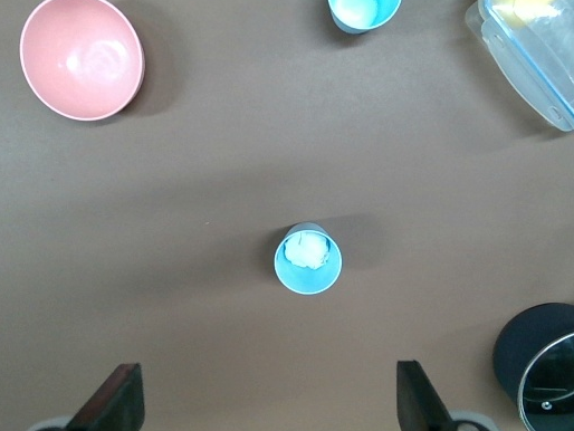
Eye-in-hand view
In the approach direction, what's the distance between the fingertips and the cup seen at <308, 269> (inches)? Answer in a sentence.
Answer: Along the tool axis, the cup seen at <308, 269> sits beyond the tool tip by 15.4 inches.
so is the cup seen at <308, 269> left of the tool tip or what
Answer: no
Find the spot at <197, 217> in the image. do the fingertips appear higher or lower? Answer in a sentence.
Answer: In the image, the fingertips appear lower than the spot at <197, 217>.
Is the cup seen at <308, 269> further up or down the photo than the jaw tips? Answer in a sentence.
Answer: In the photo, the cup seen at <308, 269> appears further up.
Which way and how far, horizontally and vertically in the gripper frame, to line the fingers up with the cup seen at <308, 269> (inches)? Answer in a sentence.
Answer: The in-plane displacement from the gripper axis to the cup seen at <308, 269> amounts to 1.0 inches right and 2.5 inches down.
